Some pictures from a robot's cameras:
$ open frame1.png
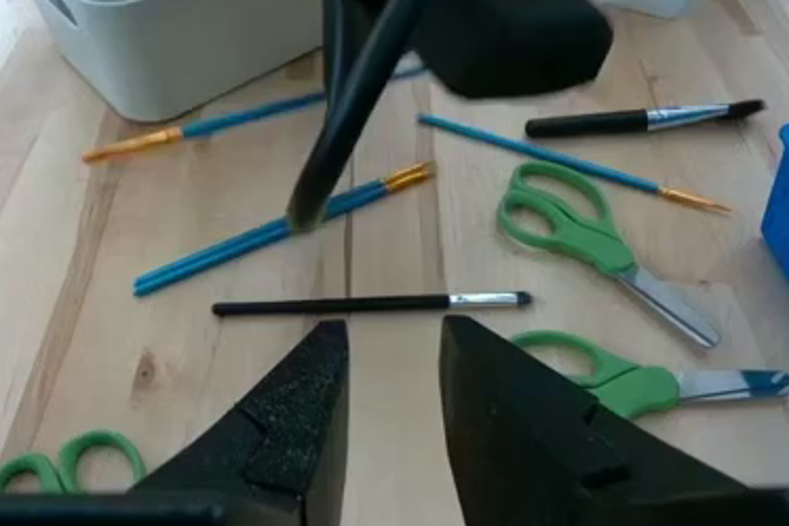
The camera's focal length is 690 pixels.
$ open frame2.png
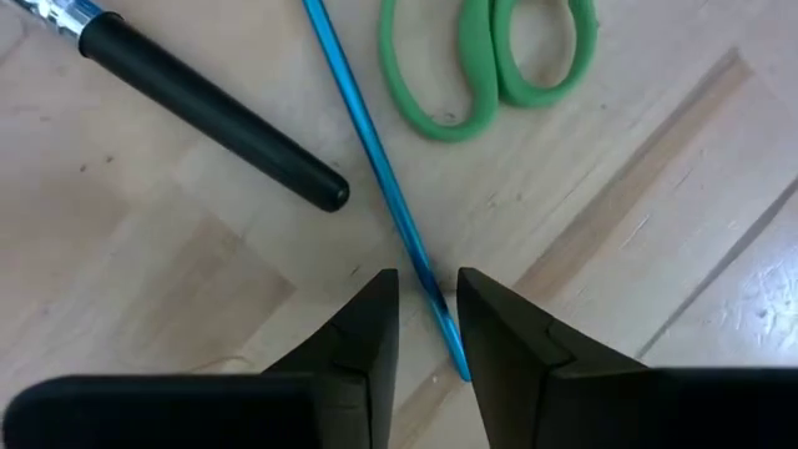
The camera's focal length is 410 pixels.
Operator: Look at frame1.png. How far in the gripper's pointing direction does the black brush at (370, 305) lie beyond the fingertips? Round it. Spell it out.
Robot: Seven inches.
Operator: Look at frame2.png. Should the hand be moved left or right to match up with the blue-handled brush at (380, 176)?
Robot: Left.
